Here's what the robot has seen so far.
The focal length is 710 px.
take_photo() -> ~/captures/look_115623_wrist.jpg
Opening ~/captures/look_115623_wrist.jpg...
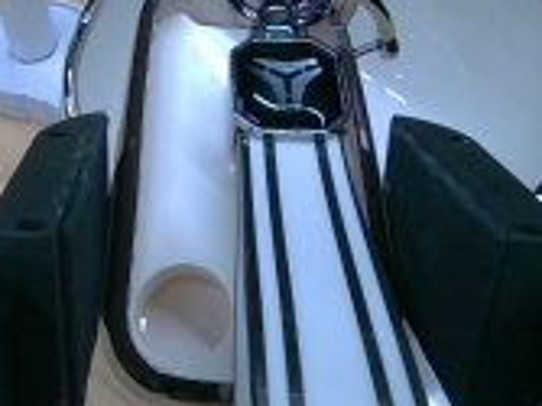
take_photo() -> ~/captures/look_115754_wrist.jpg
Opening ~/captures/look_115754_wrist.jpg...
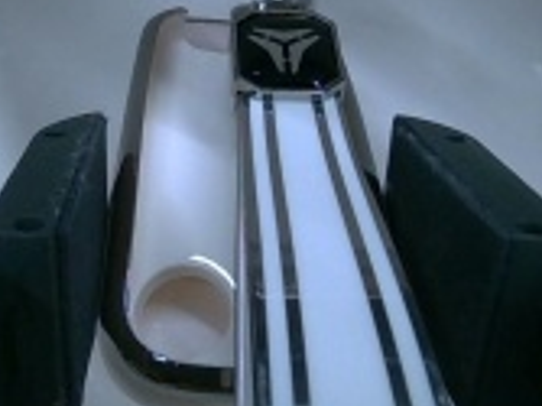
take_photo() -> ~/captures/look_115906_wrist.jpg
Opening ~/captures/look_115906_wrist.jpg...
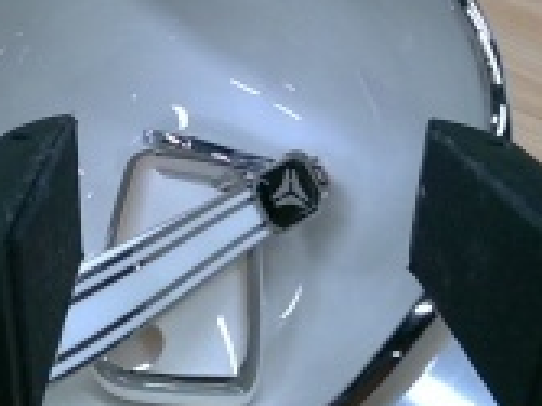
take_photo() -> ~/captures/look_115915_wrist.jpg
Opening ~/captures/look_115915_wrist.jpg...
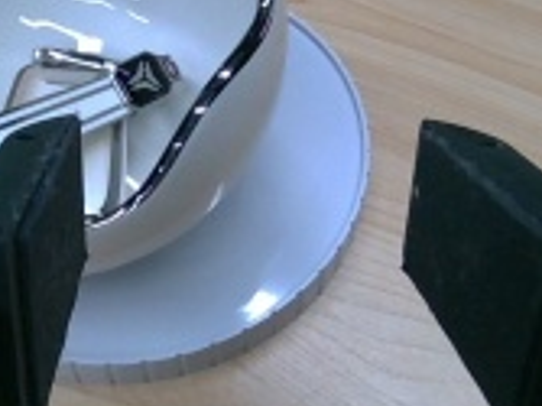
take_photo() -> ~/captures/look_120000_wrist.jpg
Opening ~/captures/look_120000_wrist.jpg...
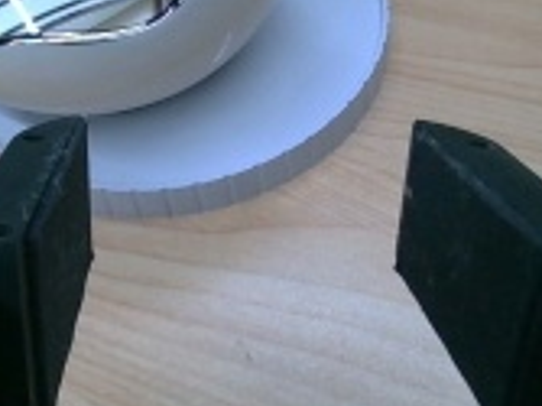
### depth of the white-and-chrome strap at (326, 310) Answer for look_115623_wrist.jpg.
8.0 centimetres

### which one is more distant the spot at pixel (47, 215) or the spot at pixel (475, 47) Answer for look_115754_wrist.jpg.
the spot at pixel (475, 47)

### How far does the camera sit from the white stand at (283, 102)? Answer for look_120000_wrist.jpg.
23.9 centimetres

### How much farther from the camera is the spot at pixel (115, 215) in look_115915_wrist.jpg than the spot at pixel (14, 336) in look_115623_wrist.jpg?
8.4 centimetres

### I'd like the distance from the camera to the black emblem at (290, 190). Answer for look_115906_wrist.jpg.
17.8 centimetres

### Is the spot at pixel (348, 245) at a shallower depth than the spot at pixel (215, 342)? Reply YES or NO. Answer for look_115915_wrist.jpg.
NO

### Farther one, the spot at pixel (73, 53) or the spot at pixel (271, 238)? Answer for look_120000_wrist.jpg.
the spot at pixel (271, 238)

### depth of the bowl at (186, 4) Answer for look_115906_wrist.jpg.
18.0 centimetres

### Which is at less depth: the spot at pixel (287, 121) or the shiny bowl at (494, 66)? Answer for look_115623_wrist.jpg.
the spot at pixel (287, 121)

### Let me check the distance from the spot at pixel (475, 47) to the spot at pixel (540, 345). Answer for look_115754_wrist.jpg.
6.7 centimetres

